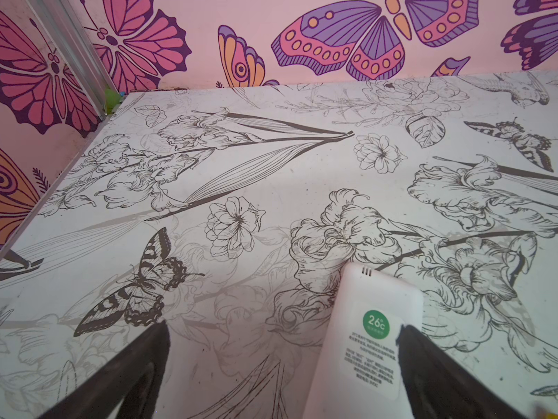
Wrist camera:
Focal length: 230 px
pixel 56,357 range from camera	16.1 cm.
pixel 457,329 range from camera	15.7 cm.
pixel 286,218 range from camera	21.8 cm.
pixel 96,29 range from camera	35.1 cm.
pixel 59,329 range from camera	17.1 cm.
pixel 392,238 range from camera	20.0 cm.
